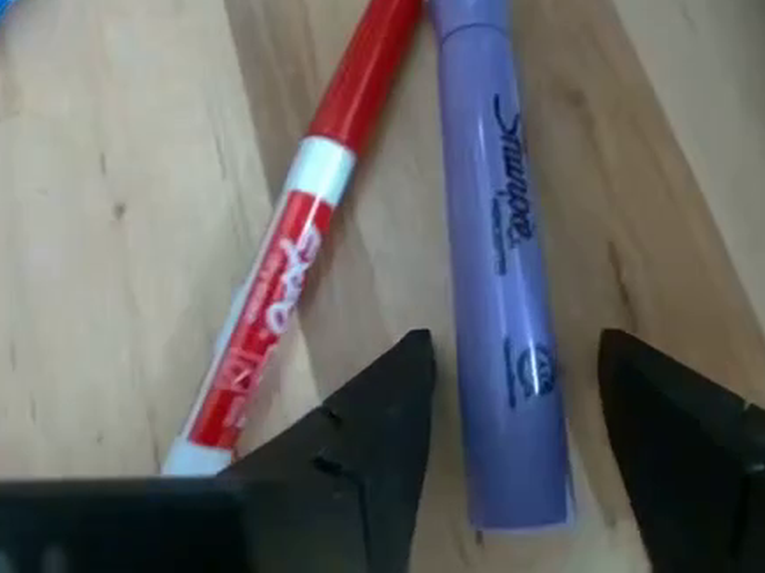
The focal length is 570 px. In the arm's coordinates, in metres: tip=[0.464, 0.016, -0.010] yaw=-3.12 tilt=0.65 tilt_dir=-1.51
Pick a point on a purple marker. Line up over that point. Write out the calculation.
Purple marker: pixel (501, 238)
Going straight down, the gripper lands at: (522, 352)
Error right in the picture ≈ -0.005 m
Error up in the picture ≈ 0.015 m
Picture right, in the arm's axes = (cos(yaw), sin(yaw)) = (cos(-3.12), sin(-3.12)) = (-1.000, -0.022)
Picture up, in the arm's axes = (-sin(yaw), cos(yaw)) = (0.022, -1.000)
Move = error right × picture right + error up × picture up = -0.005 × (-1.000, -0.022) + 0.015 × (0.022, -1.000) = (0.005, -0.015) m
Goal = tip + move = (0.464, 0.016) + (0.005, -0.015) = (0.469, 0.001) m
Distance to move = √(0.005² + (-0.015)²) = 0.016 m
Lined up already (within 0.02 m)? 0.016 < 0.02, so yes
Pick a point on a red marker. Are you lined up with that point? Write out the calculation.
Red marker: pixel (289, 274)
Going straight down, the gripper lands at: (522, 352)
Error right in the picture ≈ -0.043 m
Error up in the picture ≈ 0.012 m
Picture right, in the arm's axes = (cos(yaw), sin(yaw)) = (cos(-3.12), sin(-3.12)) = (-1.000, -0.022)
Picture up, in the arm's axes = (-sin(yaw), cos(yaw)) = (0.022, -1.000)
Move = error right × picture right + error up × picture up = -0.043 × (-1.000, -0.022) + 0.012 × (0.022, -1.000) = (0.043, -0.011) m
Goal = tip + move = (0.464, 0.016) + (0.043, -0.011) = (0.507, 0.005) m
Distance to move = √(0.043² + (-0.011)²) = 0.044 m
Lined up (within 0.02 m)? 0.044 ≥ 0.02, so no
